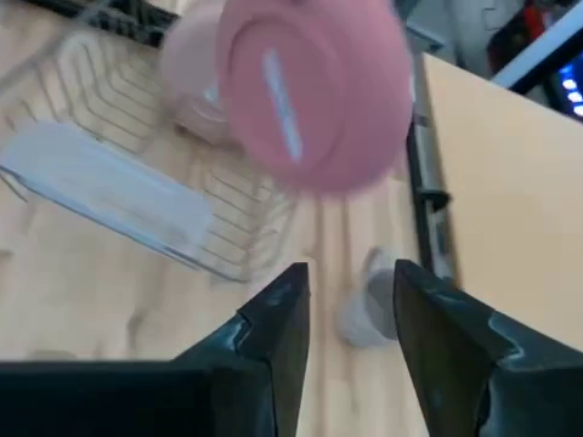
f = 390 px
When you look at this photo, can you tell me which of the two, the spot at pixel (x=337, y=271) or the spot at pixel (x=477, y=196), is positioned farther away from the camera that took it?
the spot at pixel (x=477, y=196)
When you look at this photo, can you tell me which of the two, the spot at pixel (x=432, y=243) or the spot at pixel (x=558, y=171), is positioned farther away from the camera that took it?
the spot at pixel (x=558, y=171)
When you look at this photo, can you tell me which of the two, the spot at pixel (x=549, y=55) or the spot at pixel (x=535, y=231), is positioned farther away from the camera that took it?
the spot at pixel (x=549, y=55)
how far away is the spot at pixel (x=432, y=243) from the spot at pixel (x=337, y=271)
21.1 centimeters
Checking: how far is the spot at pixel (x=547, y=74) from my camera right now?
238.5 centimeters
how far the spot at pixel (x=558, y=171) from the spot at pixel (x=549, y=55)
169.0 centimeters
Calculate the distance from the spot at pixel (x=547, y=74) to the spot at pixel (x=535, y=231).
206.4 centimeters
